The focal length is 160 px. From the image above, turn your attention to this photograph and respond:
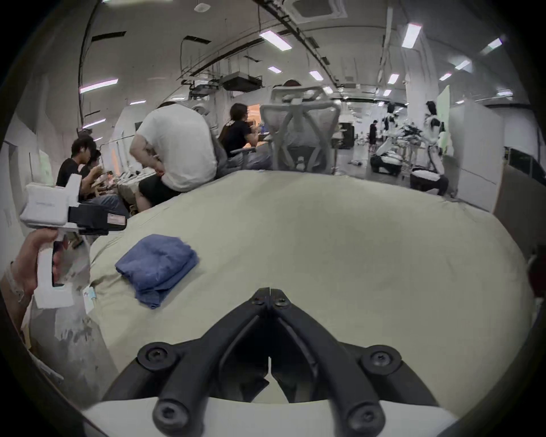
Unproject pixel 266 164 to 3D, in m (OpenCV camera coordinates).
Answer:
(-0.067, -0.593, 1.699)

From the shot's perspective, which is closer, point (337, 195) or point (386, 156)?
point (337, 195)

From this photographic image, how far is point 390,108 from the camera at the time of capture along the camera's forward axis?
2.204m

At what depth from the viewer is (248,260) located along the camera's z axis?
1.143 feet

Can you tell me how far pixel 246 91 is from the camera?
5703 mm

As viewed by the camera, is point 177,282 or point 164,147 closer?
point 177,282

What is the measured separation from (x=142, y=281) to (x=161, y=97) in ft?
25.824

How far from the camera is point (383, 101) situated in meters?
4.523

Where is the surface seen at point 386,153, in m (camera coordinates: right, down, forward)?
(2.461, -1.412, 2.756)

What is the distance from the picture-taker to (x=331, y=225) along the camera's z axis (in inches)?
17.69

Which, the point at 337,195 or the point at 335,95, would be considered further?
the point at 335,95

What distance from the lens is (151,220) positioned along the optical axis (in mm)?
581

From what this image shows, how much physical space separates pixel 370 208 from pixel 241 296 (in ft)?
1.675

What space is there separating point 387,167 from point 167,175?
11.666 feet

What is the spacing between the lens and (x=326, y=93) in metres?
0.715

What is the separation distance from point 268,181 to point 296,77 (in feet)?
25.445

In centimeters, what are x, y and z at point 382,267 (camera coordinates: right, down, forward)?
(23.3, 10.4, 28.5)

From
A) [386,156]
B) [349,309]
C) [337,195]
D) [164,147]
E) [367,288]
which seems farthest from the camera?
[386,156]

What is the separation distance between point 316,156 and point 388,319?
105.9 centimetres

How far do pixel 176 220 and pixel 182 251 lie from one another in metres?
0.297

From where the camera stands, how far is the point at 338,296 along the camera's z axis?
0.248 metres

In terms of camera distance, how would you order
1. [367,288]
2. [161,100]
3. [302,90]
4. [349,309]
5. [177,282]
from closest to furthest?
[349,309] < [367,288] < [177,282] < [302,90] < [161,100]

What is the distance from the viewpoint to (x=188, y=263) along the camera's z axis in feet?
1.066
